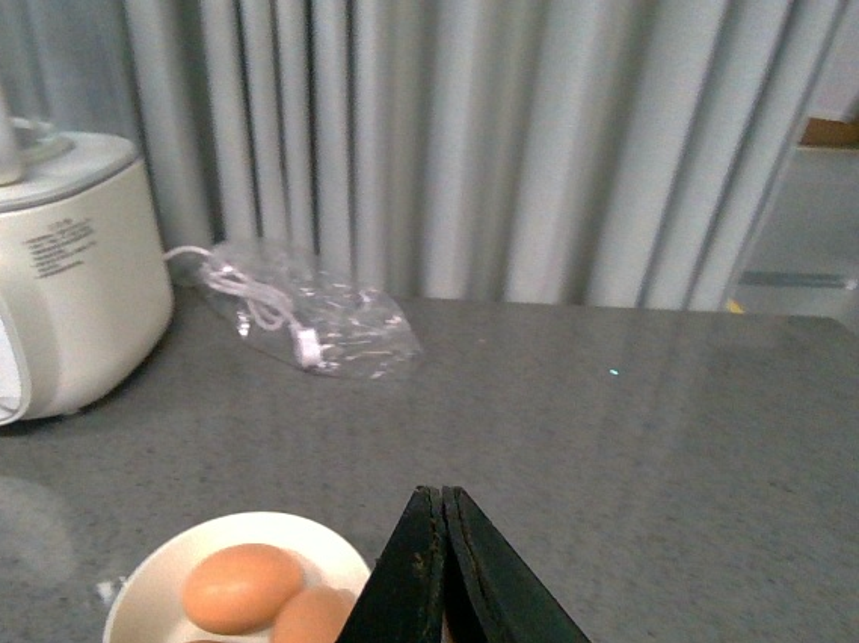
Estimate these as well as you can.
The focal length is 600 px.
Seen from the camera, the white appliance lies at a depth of 374 mm.
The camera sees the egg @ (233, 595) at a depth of 284 mm.
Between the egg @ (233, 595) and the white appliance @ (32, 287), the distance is 235 mm.
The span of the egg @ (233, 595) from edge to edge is 41 mm.
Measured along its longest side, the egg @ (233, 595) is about 58 mm.
